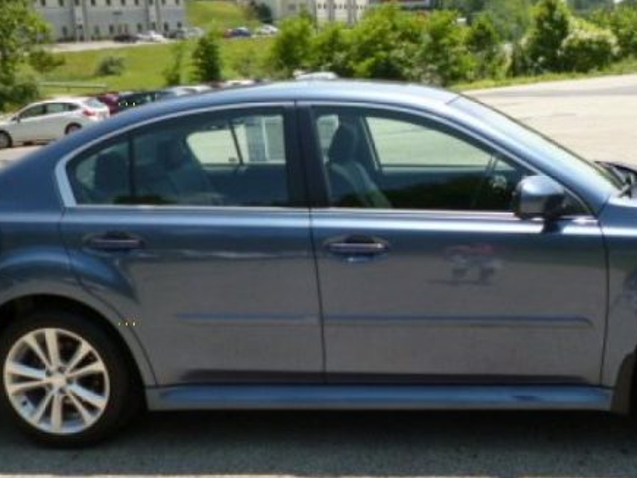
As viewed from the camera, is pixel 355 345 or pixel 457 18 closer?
pixel 355 345

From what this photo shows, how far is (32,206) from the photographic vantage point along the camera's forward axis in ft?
14.2

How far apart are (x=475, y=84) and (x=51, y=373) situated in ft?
133

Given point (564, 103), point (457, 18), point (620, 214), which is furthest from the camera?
point (457, 18)

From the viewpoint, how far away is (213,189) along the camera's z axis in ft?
13.8

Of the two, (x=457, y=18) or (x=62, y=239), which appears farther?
(x=457, y=18)

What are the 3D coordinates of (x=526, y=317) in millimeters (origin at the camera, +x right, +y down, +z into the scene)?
(887, 334, 3824)

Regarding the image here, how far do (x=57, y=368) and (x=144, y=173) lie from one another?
0.97m

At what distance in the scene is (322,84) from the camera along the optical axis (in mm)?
4392

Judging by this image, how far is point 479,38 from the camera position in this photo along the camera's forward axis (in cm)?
5536

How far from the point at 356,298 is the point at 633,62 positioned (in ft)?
172

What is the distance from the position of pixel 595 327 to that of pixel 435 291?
70cm

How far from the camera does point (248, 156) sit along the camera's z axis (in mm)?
4215

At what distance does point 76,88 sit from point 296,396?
5881cm

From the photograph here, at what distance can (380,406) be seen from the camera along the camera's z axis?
3993mm

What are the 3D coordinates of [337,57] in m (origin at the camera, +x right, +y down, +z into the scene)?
(1.07, -9.88, 50.05)

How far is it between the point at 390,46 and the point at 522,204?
46.0m

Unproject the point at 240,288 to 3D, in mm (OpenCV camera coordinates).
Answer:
(-338, 216, 4073)

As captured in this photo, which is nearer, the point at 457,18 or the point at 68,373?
the point at 68,373

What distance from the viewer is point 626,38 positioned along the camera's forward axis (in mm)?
63019

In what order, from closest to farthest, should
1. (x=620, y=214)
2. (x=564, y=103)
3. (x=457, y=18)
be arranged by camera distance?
(x=620, y=214), (x=564, y=103), (x=457, y=18)

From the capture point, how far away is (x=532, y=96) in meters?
32.5

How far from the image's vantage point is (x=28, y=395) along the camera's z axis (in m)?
4.39
